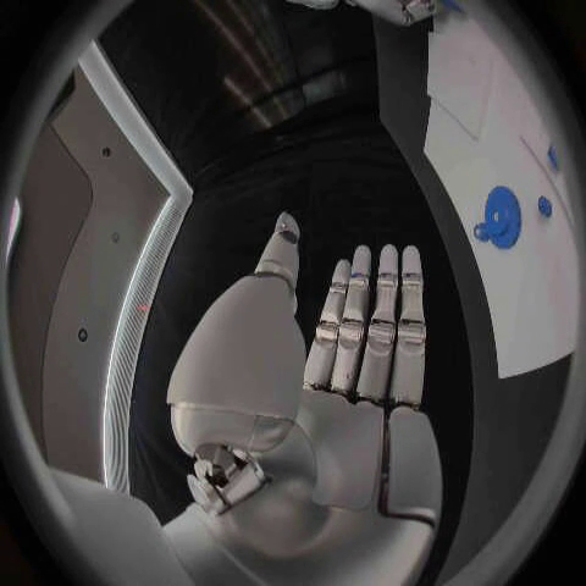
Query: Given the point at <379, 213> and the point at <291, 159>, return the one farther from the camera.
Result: The point at <291, 159>.
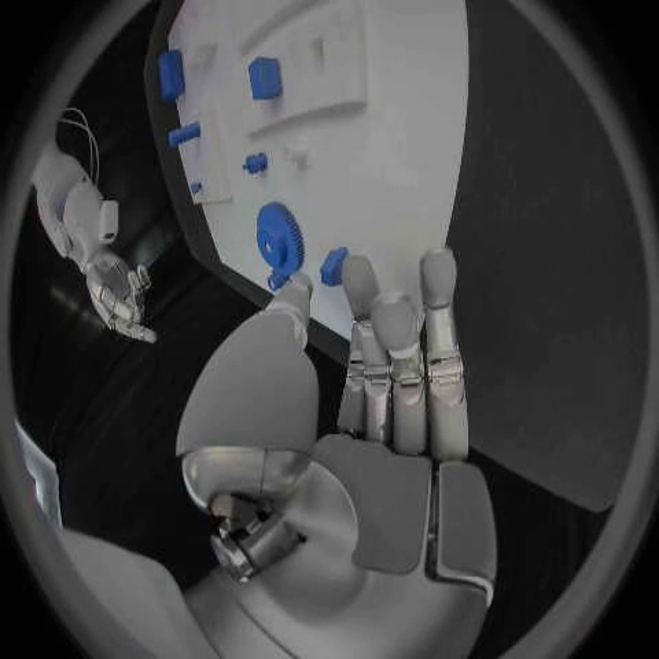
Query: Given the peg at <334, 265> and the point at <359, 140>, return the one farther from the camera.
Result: The peg at <334, 265>.
